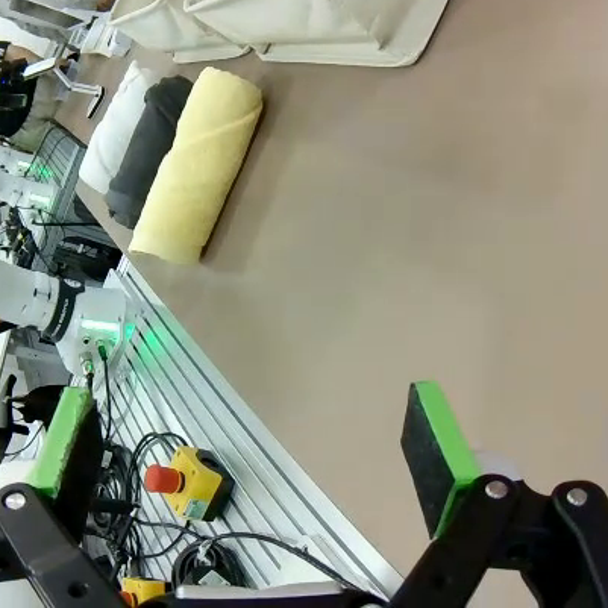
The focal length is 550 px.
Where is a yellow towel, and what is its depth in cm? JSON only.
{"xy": [197, 162], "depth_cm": 56.5}
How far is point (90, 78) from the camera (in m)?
2.30
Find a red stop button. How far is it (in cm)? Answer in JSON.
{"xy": [184, 479], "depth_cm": 66.5}
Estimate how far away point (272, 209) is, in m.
0.53
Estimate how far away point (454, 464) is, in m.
0.11
